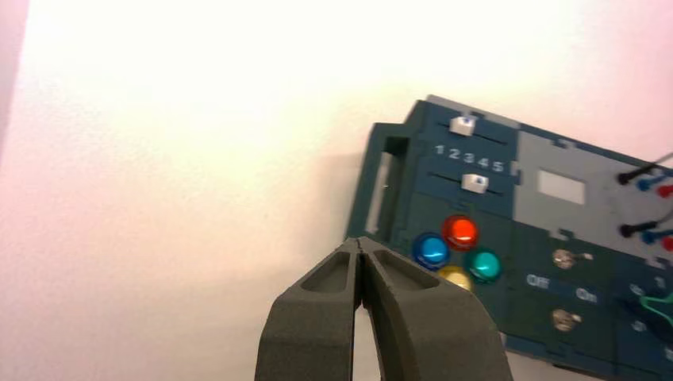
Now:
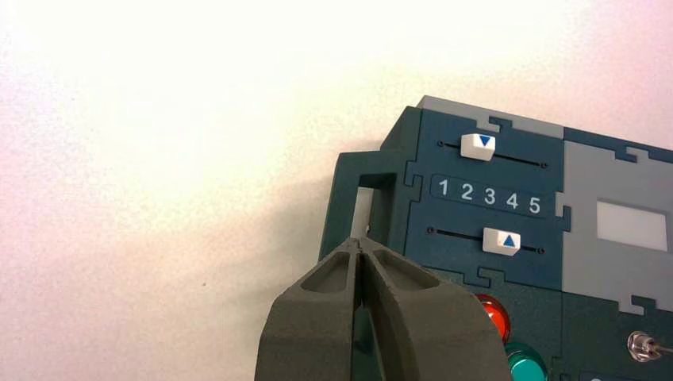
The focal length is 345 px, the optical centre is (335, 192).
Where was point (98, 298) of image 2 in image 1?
[192, 216]
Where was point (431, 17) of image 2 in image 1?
[435, 52]
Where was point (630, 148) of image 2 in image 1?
[563, 140]
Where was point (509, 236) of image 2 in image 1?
[478, 178]
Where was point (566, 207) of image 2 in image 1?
[518, 170]
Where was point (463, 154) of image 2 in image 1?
[452, 130]
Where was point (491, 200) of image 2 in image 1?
[469, 160]
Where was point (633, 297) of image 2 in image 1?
[560, 229]
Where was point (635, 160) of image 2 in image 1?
[566, 147]
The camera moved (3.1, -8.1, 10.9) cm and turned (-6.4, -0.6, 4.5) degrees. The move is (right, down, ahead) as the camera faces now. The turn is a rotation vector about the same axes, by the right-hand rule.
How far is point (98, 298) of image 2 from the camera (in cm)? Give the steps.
Same point in image 1: (192, 216)
Lens distortion: small
With the camera's turn undone = (192, 216) rotated by (6.4, 0.6, -4.5) degrees = (197, 188)
Shift in y = 188 - 298 = -110 px
Pixels from centre = 188 - 192 = -4 px
Depth = (focal length × move down - pixels from centre × move ahead) / shift = (345 × (-8.1) - (-4) × 10.9) / (-110) = (-2794.5 - (-43.6)) / (-110) = -2750.9 / (-110) = 25.0 cm
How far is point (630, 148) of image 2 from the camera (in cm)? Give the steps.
Same point in image 1: (563, 140)
Lens distortion: small
With the camera's turn undone = (563, 140) rotated by (6.4, 0.6, -4.5) degrees = (568, 81)
Shift in y = 81 - 148 = -67 px
Pixels from centre = 81 - 192 = -111 px
Depth = (focal length × move down - pixels from centre × move ahead) / shift = (345 × (-8.1) - (-111) × 10.9) / (-67) = (-2794.5 - (-1209.9)) / (-67) = -1584.6 / (-67) = 23.7 cm
